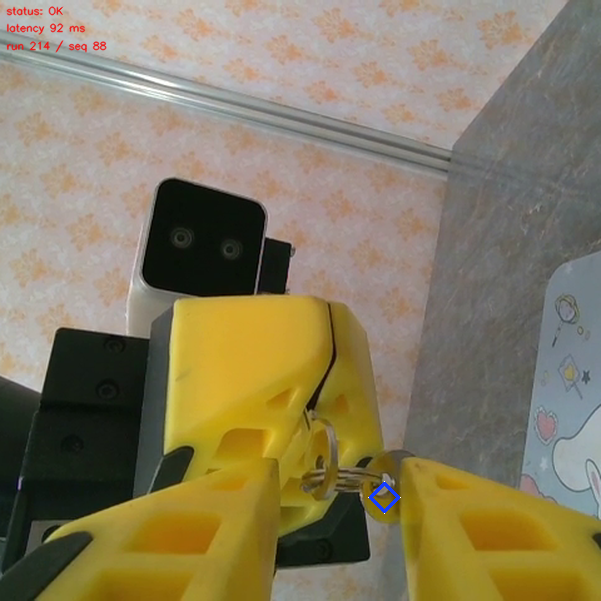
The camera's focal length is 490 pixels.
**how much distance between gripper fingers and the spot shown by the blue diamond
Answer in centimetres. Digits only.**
1.5

